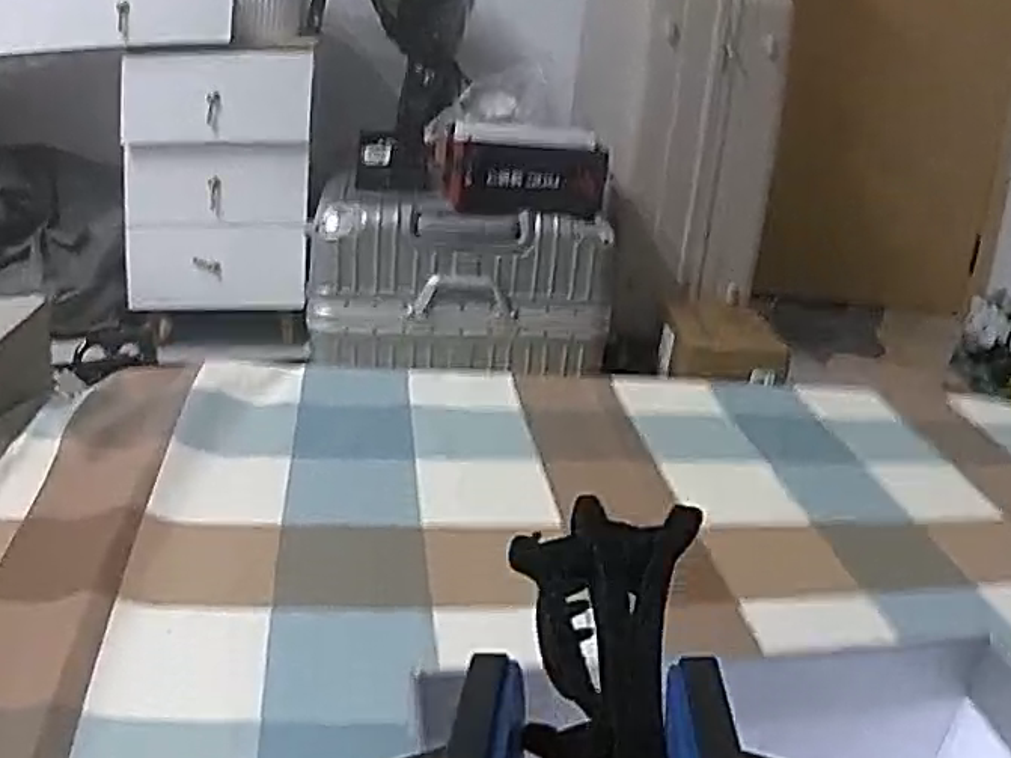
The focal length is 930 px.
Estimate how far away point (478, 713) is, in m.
0.103
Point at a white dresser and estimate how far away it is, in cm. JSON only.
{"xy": [217, 118], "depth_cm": 140.2}
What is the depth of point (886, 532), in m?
0.458
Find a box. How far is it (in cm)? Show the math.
Location: (711, 335)
Edge pixels: (661, 335), (784, 344)
Apparent size = √((784 − 661)² + (344 − 335)²) = 123 px
Real size ≈ 20.5 cm
Distance = focal length × real size ÷ apparent size = 930 × 20.5 ÷ 123 = 155.0 cm
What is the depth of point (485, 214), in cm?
137.1
